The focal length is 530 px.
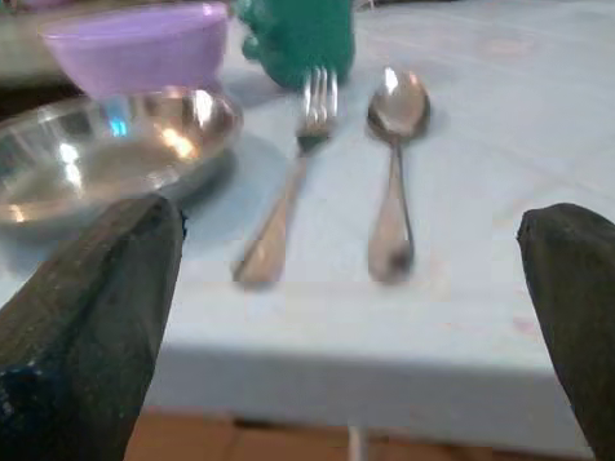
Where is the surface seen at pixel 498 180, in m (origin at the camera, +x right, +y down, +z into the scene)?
(0.091, -0.024, 0.243)

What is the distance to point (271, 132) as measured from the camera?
331mm

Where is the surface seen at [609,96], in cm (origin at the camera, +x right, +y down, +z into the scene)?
(18.9, -8.4, 31.5)

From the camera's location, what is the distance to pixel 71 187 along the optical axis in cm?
29.9

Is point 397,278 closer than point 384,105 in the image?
Yes

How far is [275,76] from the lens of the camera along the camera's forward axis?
15.35 inches

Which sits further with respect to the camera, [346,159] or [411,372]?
[346,159]

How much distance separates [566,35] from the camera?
0.449 meters

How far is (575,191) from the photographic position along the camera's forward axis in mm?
225

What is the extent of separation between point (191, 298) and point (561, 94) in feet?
0.880

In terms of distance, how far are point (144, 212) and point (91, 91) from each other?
34.8 centimetres

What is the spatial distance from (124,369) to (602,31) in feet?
1.682

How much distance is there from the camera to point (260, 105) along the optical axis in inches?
15.06

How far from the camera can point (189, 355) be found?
0.178 metres

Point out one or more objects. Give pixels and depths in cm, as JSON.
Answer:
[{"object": "fork", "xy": [287, 187], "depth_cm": 26.4}]

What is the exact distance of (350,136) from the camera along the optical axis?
0.309 meters

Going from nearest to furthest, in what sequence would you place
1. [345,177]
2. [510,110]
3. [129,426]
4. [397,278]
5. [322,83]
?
[129,426], [397,278], [345,177], [510,110], [322,83]

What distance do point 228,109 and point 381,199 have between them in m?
0.109
